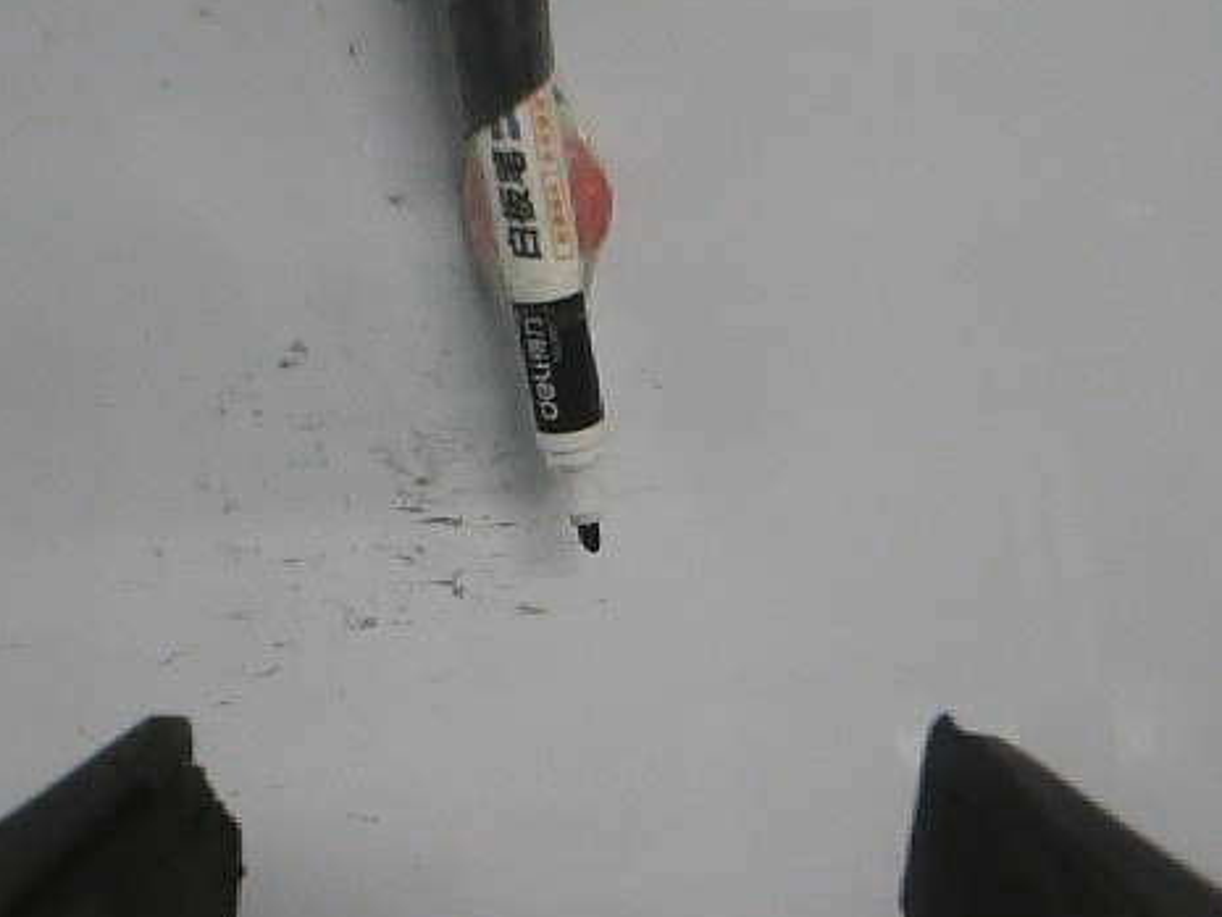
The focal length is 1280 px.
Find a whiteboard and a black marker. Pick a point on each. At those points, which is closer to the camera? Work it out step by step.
Whiteboard: at (1007, 313), depth ~ 28.1 cm
Black marker: at (487, 32), depth ~ 22.8 cm
Compare the depths: 22.8 < 28.1
Closer to the camera: black marker
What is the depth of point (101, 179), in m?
0.262
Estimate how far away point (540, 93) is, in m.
0.236
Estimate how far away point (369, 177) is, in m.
0.264
